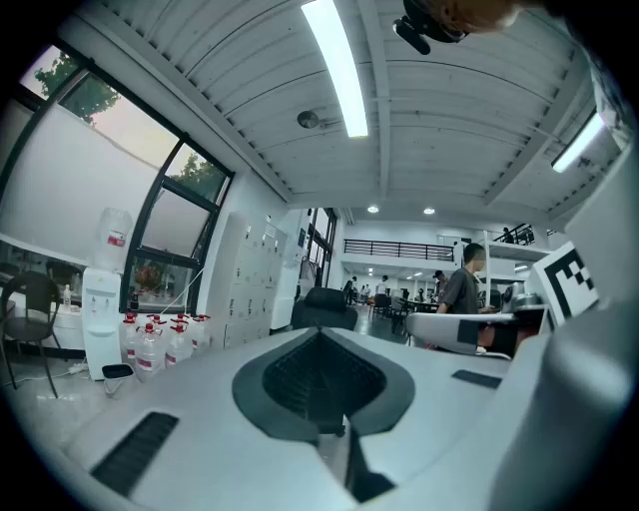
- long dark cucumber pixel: Not visible
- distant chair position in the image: (324, 306)
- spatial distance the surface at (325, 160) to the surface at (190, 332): 2.82 meters
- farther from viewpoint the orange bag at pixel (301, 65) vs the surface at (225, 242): No orange bag in view
